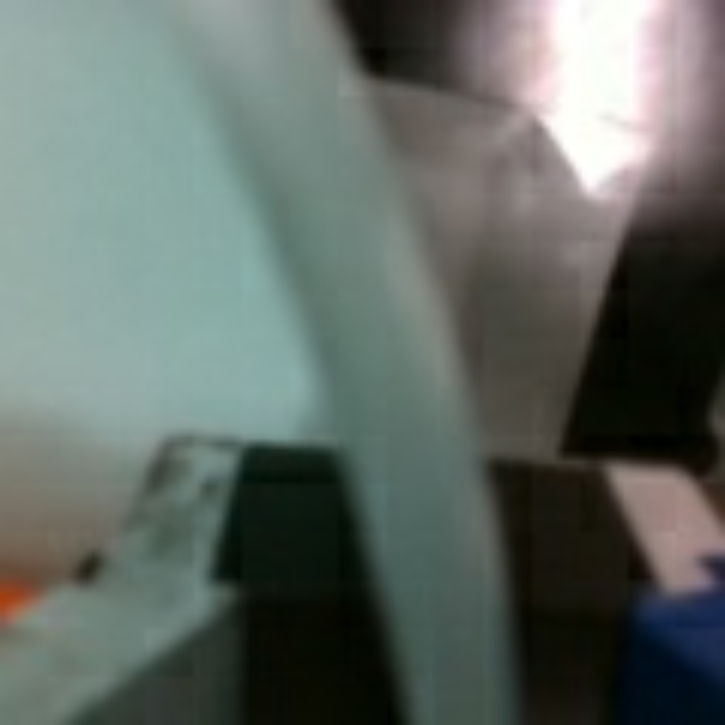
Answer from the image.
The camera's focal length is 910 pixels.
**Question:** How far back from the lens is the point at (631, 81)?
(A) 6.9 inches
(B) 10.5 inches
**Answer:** (A)

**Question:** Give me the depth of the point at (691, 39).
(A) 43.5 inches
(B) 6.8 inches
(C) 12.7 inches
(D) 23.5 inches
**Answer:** (B)

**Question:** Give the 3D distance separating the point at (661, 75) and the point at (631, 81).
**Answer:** 0.2 inches

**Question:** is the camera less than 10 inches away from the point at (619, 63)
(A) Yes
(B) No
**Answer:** (A)

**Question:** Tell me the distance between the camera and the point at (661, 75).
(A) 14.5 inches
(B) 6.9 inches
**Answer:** (B)

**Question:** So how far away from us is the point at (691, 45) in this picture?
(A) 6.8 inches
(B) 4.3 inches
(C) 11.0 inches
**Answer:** (A)

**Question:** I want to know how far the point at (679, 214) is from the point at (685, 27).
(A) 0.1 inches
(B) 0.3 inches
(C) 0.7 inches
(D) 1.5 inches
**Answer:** (D)

